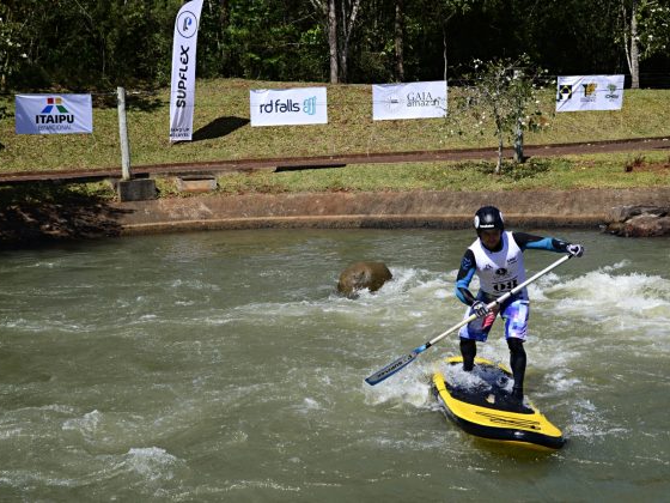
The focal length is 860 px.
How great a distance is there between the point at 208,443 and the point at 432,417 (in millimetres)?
2616

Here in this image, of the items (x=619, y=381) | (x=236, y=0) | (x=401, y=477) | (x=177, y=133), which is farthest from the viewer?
(x=236, y=0)

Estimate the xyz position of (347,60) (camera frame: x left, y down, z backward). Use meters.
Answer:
(-0.65, -9.78, -44.12)

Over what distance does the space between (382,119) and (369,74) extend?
14.9 metres

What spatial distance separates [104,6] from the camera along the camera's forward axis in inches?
1646

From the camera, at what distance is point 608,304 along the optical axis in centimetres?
1480

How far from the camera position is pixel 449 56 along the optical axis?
50145mm

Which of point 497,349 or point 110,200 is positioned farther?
point 110,200

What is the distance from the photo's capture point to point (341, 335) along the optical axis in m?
13.7

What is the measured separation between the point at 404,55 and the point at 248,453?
42.3 m

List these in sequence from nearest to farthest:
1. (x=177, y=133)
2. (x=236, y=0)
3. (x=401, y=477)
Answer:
(x=401, y=477) < (x=177, y=133) < (x=236, y=0)

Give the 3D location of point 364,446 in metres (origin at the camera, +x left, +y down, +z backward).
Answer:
(-0.32, 2.13, -9.45)

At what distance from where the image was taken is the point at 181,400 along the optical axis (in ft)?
36.0

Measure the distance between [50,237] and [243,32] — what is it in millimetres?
25538

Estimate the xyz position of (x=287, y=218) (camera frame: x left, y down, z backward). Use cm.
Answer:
(134, -94, -2452)

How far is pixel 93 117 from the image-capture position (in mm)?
35038

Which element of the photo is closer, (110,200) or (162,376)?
(162,376)

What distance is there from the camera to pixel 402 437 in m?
9.62

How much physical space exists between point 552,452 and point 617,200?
1525 centimetres

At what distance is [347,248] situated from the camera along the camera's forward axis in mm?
21108

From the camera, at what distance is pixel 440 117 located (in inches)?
1381

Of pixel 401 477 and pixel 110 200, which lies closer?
pixel 401 477

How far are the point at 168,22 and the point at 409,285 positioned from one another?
3282 cm
